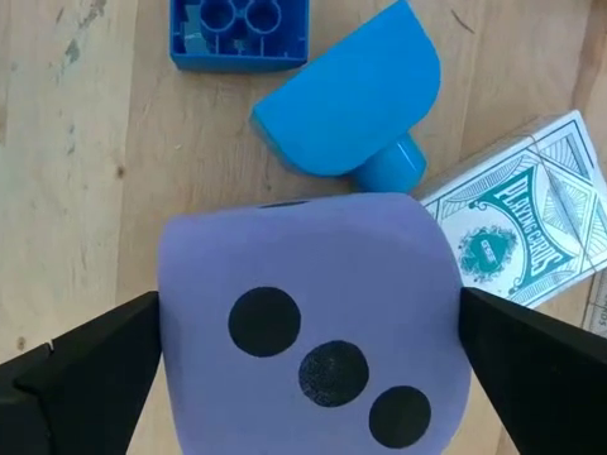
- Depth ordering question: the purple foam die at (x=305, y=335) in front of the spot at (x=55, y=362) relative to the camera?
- No
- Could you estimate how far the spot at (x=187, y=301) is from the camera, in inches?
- 3.8 inches
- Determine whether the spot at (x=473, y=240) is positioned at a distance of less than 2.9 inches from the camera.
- No
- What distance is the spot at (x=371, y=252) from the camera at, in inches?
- 4.0 inches
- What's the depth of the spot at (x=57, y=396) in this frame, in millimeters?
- 59 millimeters
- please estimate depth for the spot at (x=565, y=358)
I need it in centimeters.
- 7.4 centimeters
